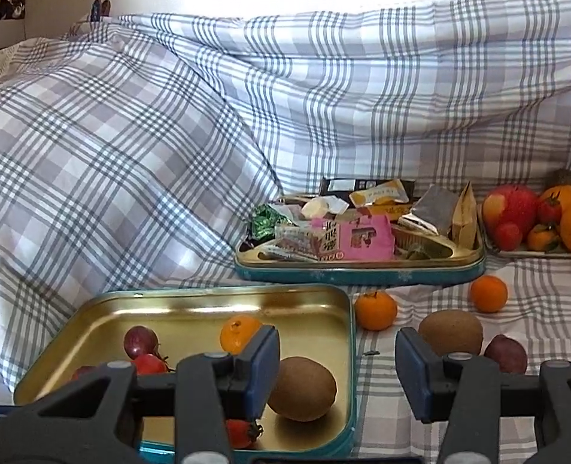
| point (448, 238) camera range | 50.7 cm |
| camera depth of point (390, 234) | 51.2 cm |
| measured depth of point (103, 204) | 48.6 cm |
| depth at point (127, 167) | 52.6 cm |
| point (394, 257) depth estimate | 49.5 cm |
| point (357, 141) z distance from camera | 64.0 cm |
